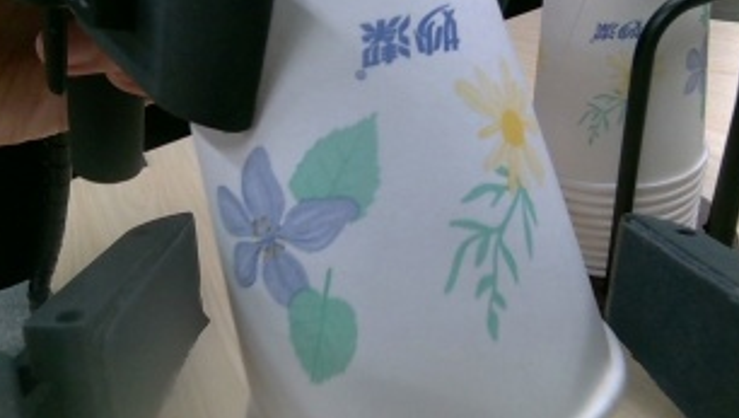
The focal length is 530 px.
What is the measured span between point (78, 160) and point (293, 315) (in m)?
0.146

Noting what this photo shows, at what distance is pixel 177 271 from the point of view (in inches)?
3.90

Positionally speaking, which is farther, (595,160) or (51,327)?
(595,160)

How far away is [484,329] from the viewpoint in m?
0.064

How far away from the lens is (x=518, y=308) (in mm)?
65

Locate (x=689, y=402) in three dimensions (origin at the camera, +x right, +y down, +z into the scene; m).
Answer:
(0.054, 0.033, 0.089)

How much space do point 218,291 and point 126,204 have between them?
0.516 ft

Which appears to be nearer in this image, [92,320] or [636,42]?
[92,320]

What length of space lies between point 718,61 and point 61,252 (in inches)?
20.13

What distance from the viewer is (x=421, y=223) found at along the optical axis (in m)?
0.061

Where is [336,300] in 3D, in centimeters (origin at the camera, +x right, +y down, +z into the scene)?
(-0.4, 1.1, 6.3)

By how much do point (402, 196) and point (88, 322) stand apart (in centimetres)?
4.8

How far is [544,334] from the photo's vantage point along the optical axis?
6.7 cm

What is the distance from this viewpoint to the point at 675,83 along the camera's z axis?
185 mm

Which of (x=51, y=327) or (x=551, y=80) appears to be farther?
(x=551, y=80)

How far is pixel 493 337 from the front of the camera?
0.064 metres

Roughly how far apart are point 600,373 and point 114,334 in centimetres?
6.9

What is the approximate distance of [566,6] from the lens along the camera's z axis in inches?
7.34

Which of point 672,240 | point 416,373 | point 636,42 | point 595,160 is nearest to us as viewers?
point 416,373

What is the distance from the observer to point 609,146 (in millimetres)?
197

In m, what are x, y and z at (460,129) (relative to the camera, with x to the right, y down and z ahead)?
(0.010, -0.009, 0.061)

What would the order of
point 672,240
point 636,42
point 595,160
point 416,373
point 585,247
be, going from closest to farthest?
point 416,373, point 672,240, point 636,42, point 595,160, point 585,247

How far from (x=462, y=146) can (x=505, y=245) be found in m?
0.015
